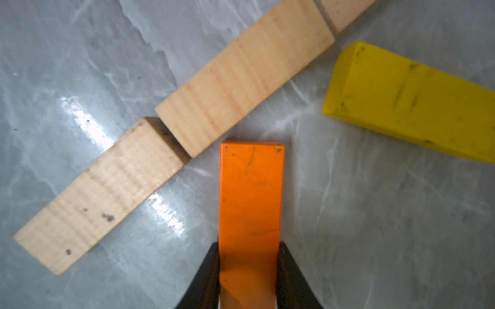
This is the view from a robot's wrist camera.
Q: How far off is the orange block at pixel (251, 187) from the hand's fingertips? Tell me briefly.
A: Around 0.040 m to the orange block.
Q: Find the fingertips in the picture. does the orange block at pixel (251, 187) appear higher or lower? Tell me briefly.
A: In the picture, the orange block at pixel (251, 187) appears higher than the fingertips.
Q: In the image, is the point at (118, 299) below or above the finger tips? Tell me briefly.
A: In the image, the point at (118, 299) is below the finger tips.
